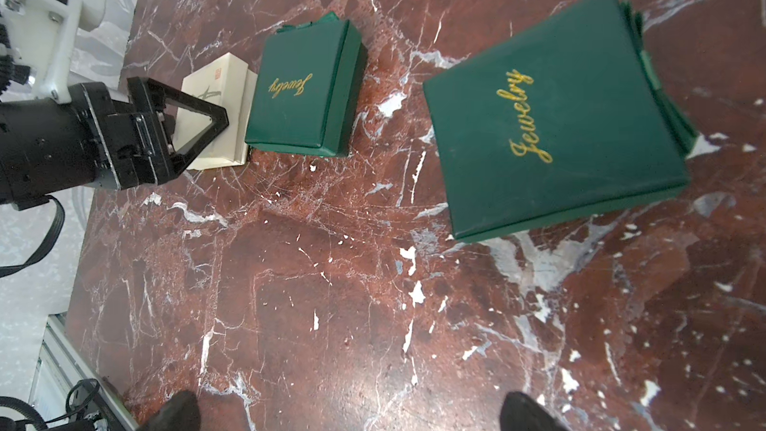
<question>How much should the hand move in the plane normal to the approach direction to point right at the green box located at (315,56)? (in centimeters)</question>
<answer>left: 2.5, then up: 8.2</answer>
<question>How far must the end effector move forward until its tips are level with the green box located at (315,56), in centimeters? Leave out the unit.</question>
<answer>19.3</answer>
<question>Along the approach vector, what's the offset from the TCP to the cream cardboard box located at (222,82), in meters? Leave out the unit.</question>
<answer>0.241</answer>
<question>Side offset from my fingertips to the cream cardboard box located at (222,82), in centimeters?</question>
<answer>left: 11.2</answer>
